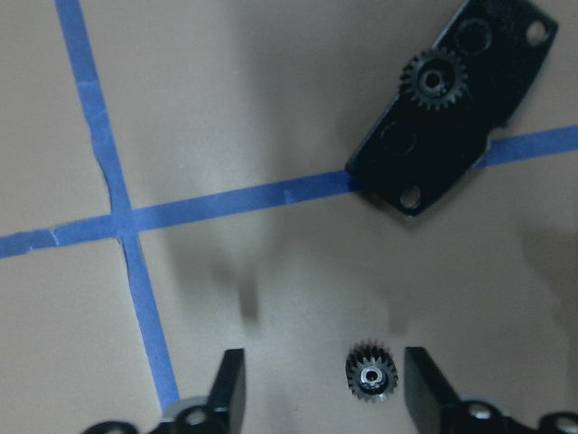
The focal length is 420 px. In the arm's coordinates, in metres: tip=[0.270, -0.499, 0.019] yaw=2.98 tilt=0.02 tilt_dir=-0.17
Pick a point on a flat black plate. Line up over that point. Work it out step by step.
Flat black plate: at (481, 101)
Where the gripper would land: (321, 343)
Offset right in the picture ~ 0.060 m
Offset up in the picture ~ 0.100 m
Picture right, in the arm's axes = (cos(yaw), sin(yaw)) = (cos(2.98), sin(2.98)) = (-0.987, 0.161)
Picture up, in the arm's axes = (-sin(yaw), cos(yaw)) = (-0.161, -0.987)
Move = offset right * picture right + offset up * picture up = 0.060 * (-0.987, 0.161) + 0.100 * (-0.161, -0.987) = (-0.075, -0.089) m
Goal = tip + move = (0.270, -0.499) + (-0.075, -0.089) = (0.195, -0.588) m
Length of the move = sqrt((-0.075)**2 + (-0.089)**2) = 0.116 m
Lined up to begin with (within 0.02 m)? 0.116 >= 0.02, so no
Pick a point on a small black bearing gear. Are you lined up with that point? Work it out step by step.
Small black bearing gear: at (372, 372)
Where the gripper would land: (321, 343)
Offset right in the picture ~ 0.022 m
Offset up in the picture ~ -0.012 m
Picture right, in the arm's axes = (cos(yaw), sin(yaw)) = (cos(2.98), sin(2.98)) = (-0.987, 0.161)
Picture up, in the arm's axes = (-sin(yaw), cos(yaw)) = (-0.161, -0.987)
Move = offset right * picture right + offset up * picture up = 0.022 * (-0.987, 0.161) + (-0.012) * (-0.161, -0.987) = (-0.020, 0.015) m
Goal = tip + move = (0.270, -0.499) + (-0.020, 0.015) = (0.250, -0.484) m
Length of the move = sqrt((-0.020)**2 + 0.015**2) = 0.025 m
Lined up (within 0.02 m)? 0.025 >= 0.02, so no
